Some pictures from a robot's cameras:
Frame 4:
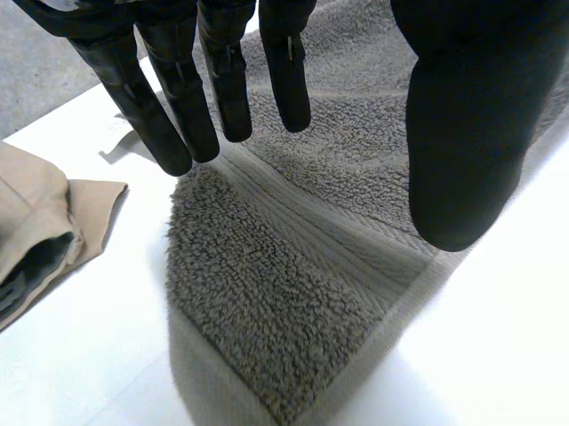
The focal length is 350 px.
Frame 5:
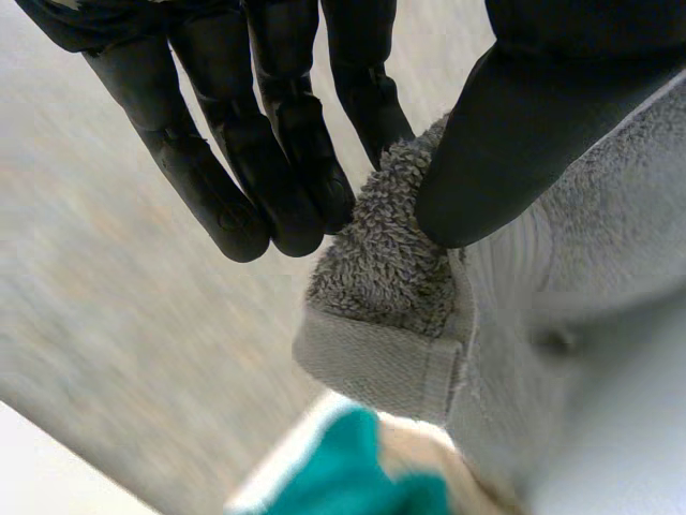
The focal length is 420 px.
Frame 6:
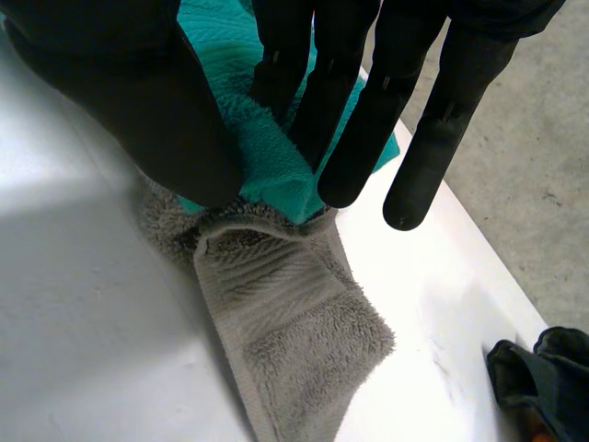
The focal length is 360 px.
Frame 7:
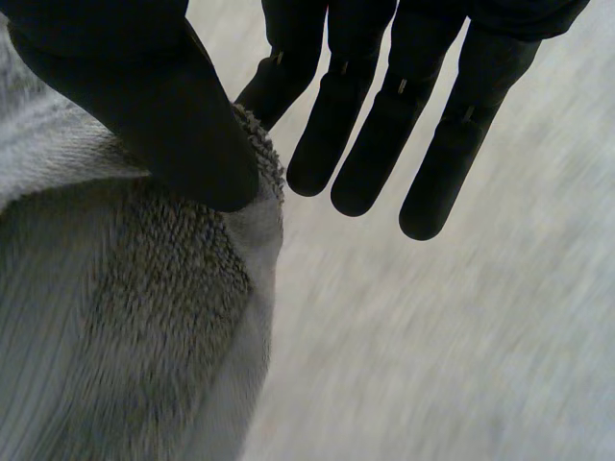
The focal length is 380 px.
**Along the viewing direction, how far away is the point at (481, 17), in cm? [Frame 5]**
79.0 centimeters

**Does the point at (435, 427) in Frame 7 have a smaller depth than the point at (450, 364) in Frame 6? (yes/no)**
No

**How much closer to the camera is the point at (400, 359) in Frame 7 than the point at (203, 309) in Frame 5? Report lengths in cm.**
13.2 centimeters

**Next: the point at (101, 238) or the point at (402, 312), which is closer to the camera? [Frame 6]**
The point at (101, 238)

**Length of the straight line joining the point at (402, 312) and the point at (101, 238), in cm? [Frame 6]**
21.0 centimeters

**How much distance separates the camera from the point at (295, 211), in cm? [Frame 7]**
52.8 centimeters

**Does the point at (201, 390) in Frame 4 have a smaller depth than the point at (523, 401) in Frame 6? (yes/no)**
Yes

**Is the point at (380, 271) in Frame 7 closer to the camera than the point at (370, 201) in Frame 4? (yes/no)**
No

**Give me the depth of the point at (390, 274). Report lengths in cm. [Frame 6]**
28.4 centimeters

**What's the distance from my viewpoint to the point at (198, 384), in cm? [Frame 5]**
65.6 centimeters

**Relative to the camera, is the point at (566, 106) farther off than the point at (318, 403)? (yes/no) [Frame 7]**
Yes

